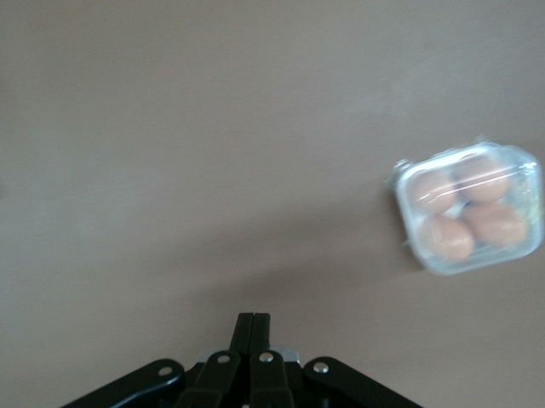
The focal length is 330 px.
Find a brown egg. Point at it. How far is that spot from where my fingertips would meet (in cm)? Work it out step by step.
Where the fingertips would meet: at (254, 332), depth ≈ 16.4 cm
Brown egg: at (445, 235), depth ≈ 31.7 cm
Forward = object depth − fingertip depth = 31.7 − 16.4 = 15.3 cm
Right of the fingertips ≈ 17.5 cm
Down from the fingertips ≈ -3.5 cm
Distance = √(forward² + right² + down²) = √(15.3² + 17.5² + (-3.5)²) = 23.5 cm
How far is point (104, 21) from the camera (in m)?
0.366
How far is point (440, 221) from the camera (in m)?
0.319
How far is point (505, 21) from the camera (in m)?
0.309
